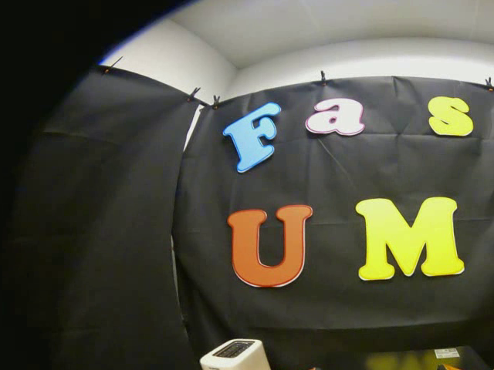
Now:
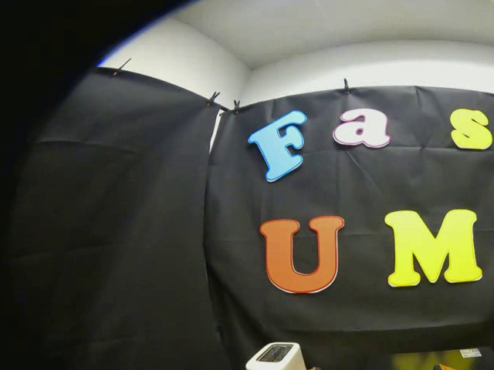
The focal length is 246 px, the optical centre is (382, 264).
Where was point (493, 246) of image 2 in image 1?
[476, 236]
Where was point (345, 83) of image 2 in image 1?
[322, 75]
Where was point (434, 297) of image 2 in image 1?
[411, 293]
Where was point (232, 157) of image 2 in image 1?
[207, 150]
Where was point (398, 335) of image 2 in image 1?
[370, 334]
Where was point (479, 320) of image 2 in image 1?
[462, 318]
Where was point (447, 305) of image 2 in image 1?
[425, 301]
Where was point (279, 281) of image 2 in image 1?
[244, 274]
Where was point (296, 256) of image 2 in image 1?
[262, 247]
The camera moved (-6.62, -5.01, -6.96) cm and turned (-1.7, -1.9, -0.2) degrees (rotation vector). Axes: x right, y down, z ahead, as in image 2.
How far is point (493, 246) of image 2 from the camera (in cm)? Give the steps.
Same point in image 1: (476, 236)
Lens distortion: too large to triangulate
Depth by eye ~ 81.0 cm
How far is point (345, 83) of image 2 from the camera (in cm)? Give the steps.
Same point in image 1: (322, 75)
Lens distortion: too large to triangulate
Depth by eye ~ 78.7 cm
